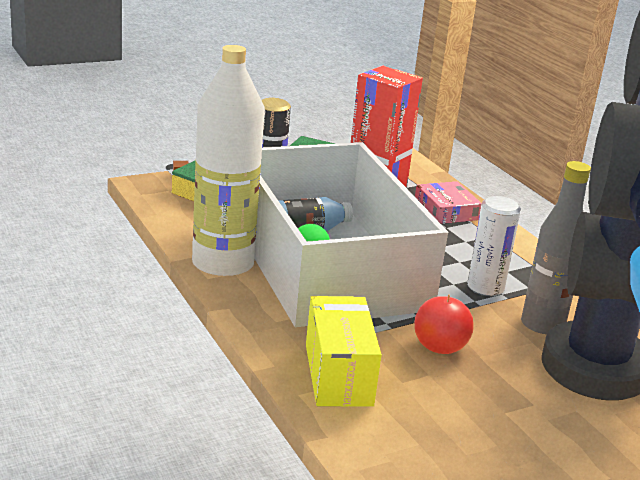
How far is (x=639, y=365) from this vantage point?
1.244m

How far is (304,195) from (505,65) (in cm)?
200.6

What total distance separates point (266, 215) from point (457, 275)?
29.6 centimetres

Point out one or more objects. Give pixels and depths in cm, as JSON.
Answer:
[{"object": "can", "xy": [493, 246], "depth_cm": 138.5}, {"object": "bottle", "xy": [317, 212], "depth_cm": 151.3}]

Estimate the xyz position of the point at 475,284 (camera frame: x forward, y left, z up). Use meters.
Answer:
(1.422, -0.216, -0.062)

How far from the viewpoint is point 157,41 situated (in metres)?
4.419

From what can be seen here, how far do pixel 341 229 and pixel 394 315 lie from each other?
0.242 m

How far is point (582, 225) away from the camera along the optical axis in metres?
1.204

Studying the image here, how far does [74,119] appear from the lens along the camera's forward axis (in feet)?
11.682

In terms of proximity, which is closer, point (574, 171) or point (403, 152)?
point (574, 171)

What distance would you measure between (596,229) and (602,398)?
0.687 feet

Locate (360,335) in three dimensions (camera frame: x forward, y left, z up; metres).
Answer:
(1.177, -0.047, -0.110)

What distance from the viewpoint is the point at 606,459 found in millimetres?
1134

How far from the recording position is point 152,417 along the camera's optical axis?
7.073ft

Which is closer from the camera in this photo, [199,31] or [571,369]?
[571,369]

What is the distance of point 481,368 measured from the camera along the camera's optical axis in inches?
50.00

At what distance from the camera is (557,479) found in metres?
1.097
